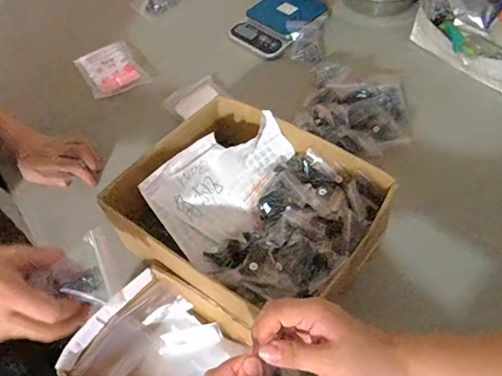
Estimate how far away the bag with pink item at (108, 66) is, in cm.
95.7
